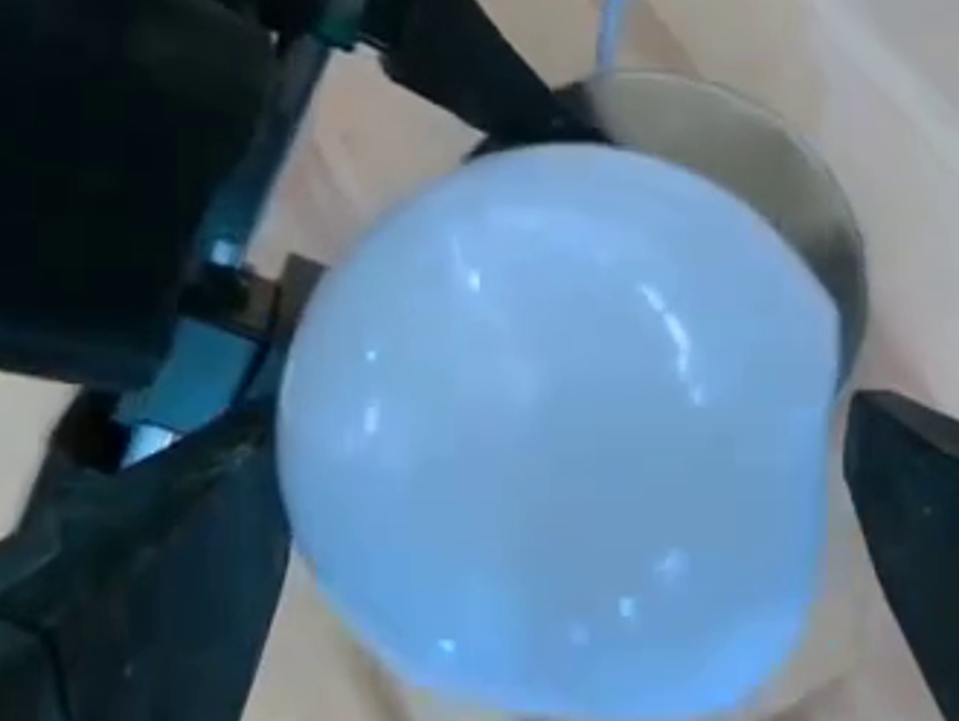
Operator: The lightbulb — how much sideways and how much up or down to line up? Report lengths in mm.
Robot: 5 mm to the left, 12 mm up
